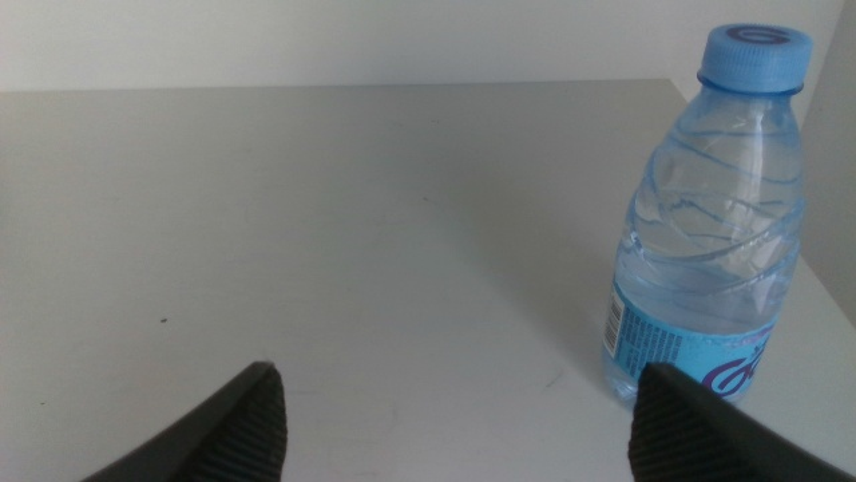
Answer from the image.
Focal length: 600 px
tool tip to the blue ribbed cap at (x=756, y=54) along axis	10 cm.
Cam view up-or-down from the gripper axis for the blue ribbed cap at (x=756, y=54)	Up.
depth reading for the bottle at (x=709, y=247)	22 cm.
